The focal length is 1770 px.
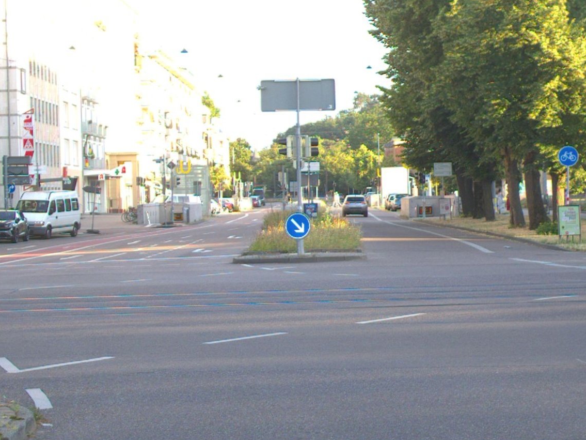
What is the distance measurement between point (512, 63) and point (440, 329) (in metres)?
41.8

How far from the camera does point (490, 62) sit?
60800mm

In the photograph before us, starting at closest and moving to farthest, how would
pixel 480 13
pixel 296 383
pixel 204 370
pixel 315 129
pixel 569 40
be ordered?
1. pixel 296 383
2. pixel 204 370
3. pixel 315 129
4. pixel 569 40
5. pixel 480 13

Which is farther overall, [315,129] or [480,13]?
[480,13]

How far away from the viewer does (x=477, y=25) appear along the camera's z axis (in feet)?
213

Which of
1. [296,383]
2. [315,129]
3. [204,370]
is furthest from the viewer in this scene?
[315,129]

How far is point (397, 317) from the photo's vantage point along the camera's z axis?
71.6 ft

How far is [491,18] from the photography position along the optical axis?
2396 inches

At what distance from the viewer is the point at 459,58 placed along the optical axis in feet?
245

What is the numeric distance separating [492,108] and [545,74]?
15.3 m

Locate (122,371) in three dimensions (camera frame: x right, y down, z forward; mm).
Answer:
(-1558, 1368, 16162)

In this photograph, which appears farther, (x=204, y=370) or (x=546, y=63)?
(x=546, y=63)

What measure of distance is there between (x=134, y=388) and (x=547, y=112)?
147 ft

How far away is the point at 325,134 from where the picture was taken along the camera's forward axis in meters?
47.4

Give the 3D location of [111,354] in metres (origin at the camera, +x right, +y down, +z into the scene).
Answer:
(-1.82, 1.34, 17.81)

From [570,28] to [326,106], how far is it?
46.4ft

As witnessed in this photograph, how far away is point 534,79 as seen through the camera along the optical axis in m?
60.6

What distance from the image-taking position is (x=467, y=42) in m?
67.6

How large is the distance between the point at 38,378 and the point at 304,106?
105 feet

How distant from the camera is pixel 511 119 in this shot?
60.9 meters

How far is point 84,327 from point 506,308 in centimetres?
549

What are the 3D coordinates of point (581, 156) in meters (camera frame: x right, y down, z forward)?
(8.65, -1.87, 52.95)
